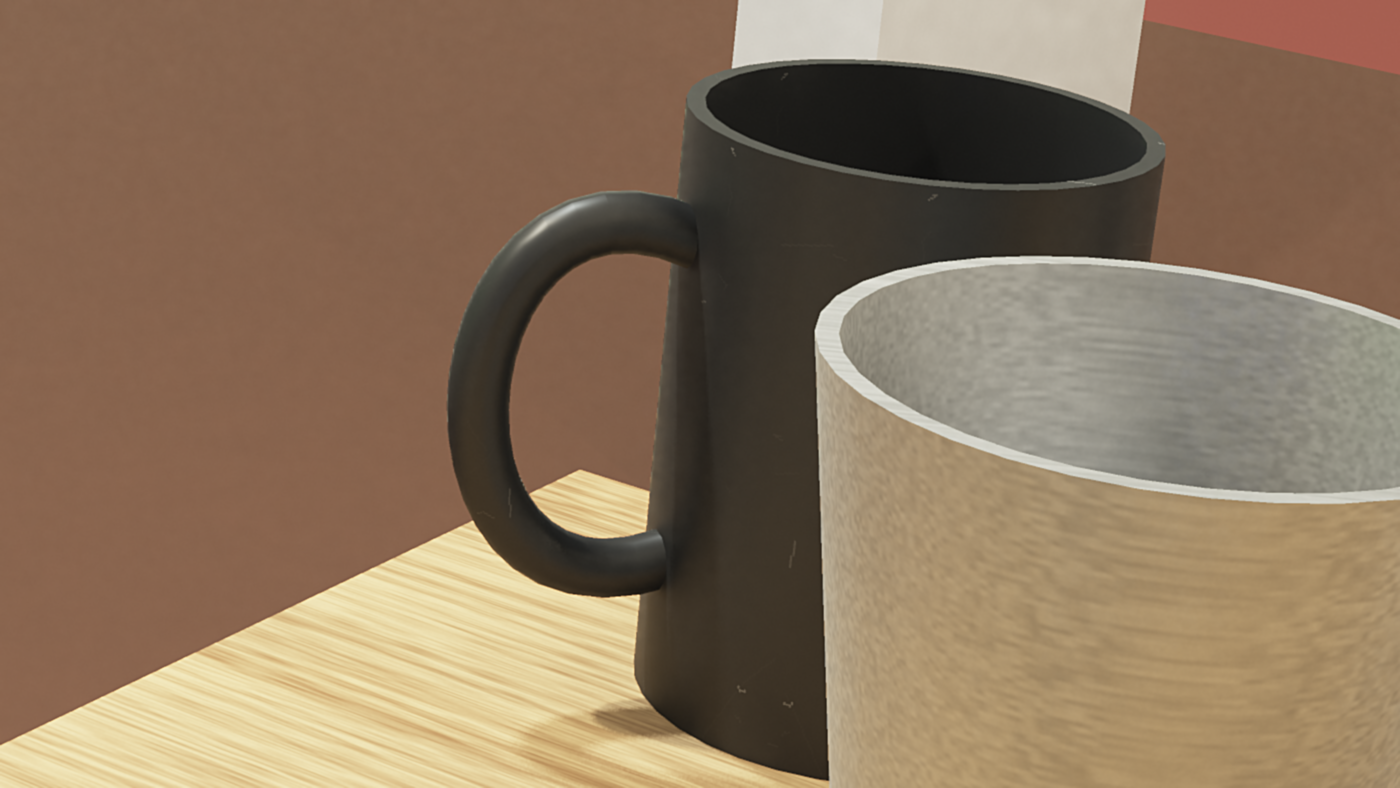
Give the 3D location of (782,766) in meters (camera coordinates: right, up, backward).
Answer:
(0.013, -0.059, -0.508)

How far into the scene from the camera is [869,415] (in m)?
0.381

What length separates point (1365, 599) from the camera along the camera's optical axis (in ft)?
1.214

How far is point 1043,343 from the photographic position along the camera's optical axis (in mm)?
442

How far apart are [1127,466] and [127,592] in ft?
7.536

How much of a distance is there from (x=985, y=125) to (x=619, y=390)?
8.912ft

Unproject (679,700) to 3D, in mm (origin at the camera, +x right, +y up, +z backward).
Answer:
(-3, -50, -518)

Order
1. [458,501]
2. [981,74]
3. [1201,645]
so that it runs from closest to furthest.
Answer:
1. [1201,645]
2. [981,74]
3. [458,501]

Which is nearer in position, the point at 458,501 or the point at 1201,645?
the point at 1201,645

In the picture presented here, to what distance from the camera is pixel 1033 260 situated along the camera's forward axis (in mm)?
440

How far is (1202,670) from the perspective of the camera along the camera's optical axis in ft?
1.213

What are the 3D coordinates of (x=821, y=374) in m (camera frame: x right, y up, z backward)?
(0.015, 0.002, -0.395)

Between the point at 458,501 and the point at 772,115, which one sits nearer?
the point at 772,115

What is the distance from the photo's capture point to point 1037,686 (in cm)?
37.5

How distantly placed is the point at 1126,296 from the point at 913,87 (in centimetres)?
11.1

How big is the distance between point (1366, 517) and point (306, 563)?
2442 mm

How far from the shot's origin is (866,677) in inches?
15.57

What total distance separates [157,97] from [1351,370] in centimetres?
382.0

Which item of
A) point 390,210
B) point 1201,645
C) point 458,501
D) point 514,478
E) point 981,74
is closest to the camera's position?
point 1201,645

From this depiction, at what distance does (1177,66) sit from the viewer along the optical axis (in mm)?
4855

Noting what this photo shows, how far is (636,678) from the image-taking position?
21.07 inches

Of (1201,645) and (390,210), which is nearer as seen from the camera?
(1201,645)

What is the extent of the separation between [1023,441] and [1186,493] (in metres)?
0.085
